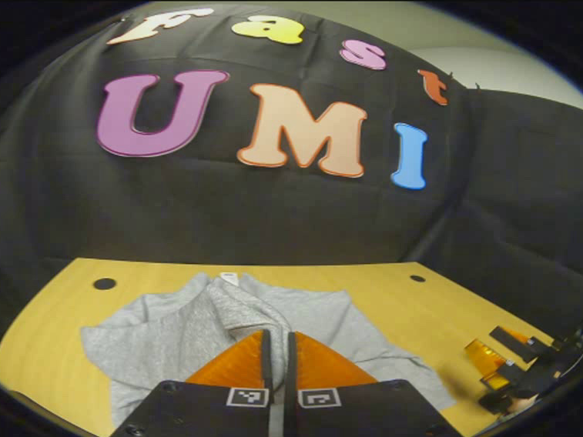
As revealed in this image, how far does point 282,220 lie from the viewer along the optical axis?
0.65 meters

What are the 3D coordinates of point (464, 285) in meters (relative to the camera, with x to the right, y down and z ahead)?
(0.762, 0.312, 0.850)

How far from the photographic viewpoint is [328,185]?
66.8 centimetres

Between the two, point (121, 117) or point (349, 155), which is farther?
point (349, 155)

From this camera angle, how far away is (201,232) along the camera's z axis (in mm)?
577

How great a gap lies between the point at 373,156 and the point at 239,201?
410mm

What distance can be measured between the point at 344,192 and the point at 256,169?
0.853 feet

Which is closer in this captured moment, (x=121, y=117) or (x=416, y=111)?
(x=121, y=117)

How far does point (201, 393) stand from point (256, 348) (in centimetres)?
4.6

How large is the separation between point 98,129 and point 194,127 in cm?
23.8

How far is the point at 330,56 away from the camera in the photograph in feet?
1.85

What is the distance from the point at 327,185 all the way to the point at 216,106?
37.4 cm

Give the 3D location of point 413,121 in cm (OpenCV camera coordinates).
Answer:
(39.7, -36.8, 68.3)

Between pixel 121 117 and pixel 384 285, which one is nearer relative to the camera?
pixel 121 117

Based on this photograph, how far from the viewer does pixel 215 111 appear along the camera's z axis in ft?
1.67

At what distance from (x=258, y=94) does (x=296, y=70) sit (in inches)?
5.65

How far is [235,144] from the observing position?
551 mm

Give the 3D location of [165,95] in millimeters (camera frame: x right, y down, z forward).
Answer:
(-283, -332, 451)

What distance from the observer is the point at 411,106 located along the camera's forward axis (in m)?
0.67

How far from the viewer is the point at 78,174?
16.26 inches

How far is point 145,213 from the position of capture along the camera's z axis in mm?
509
